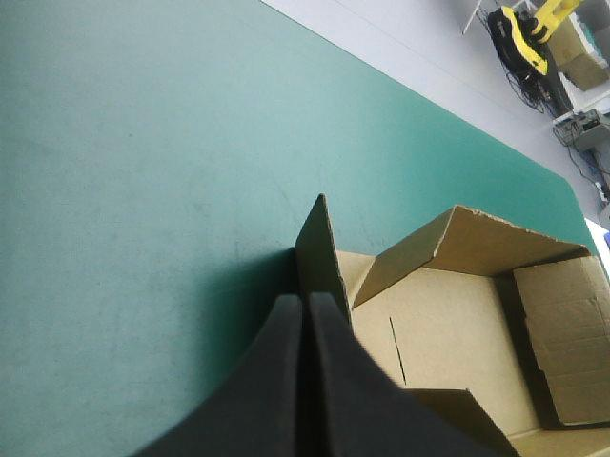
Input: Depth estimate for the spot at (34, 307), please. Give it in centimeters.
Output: Around 26.5 centimetres.
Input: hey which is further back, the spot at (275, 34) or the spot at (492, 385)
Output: That would be the spot at (275, 34).
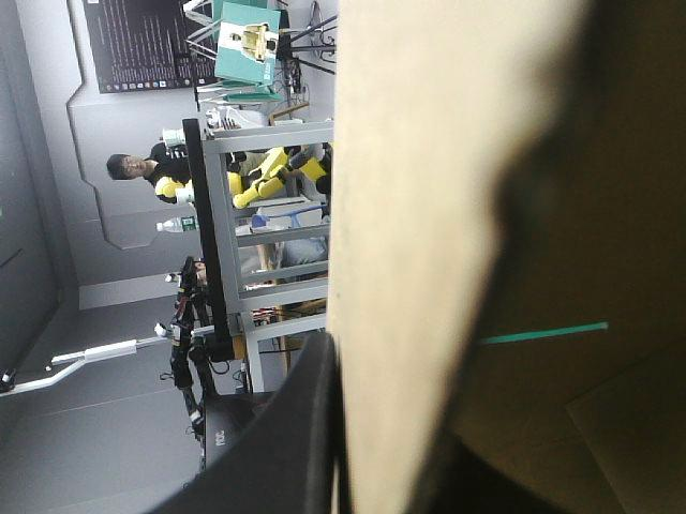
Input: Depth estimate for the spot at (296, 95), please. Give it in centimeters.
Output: Around 502.8 centimetres.
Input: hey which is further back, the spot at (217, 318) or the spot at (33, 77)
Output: That would be the spot at (33, 77).
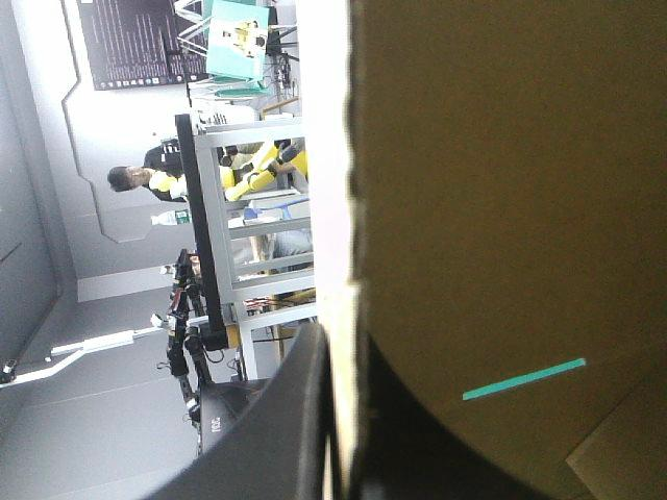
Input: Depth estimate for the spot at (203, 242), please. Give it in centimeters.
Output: Around 180.6 centimetres.
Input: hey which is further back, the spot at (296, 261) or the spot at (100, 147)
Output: That would be the spot at (100, 147).
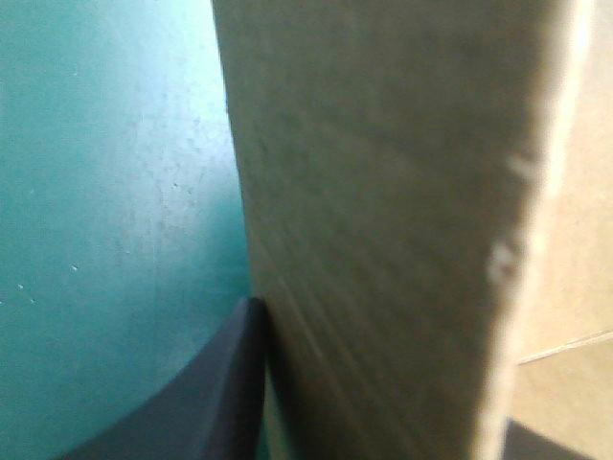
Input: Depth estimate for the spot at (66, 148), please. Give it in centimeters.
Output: Around 29.6 centimetres.
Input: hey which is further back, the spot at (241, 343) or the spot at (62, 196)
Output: That would be the spot at (62, 196).
